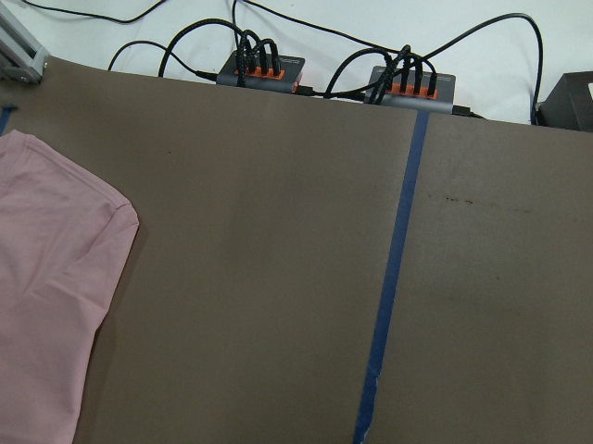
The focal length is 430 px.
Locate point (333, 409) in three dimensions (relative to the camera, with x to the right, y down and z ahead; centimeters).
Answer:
(2.5, 13.4, 30.4)

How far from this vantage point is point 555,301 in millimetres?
310

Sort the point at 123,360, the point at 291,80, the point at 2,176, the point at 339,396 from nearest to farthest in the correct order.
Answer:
the point at 339,396 < the point at 123,360 < the point at 2,176 < the point at 291,80

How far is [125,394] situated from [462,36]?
475 mm

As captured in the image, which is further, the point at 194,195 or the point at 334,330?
the point at 194,195

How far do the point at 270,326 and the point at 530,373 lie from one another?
0.187 m

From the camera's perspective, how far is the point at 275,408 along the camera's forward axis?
0.309 metres

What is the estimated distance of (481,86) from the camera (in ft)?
1.602

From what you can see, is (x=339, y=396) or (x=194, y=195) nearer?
(x=339, y=396)

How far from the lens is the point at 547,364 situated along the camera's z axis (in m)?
0.297

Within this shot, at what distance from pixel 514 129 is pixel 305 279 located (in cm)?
21.6

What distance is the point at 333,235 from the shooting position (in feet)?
1.140

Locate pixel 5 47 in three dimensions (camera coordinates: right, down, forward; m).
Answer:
(-0.265, -0.157, 0.386)

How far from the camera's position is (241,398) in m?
0.314

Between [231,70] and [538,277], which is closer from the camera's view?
[538,277]

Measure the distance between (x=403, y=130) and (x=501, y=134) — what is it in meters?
0.080

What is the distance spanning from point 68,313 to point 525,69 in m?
0.532

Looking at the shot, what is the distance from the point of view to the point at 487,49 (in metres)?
0.504

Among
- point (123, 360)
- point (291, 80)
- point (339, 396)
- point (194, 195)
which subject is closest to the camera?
point (339, 396)

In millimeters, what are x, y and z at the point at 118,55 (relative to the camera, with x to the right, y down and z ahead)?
(-242, -222, 576)

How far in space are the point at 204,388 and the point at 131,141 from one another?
23.4cm

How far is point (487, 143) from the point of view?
0.358m

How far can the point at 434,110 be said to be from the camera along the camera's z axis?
0.451 m
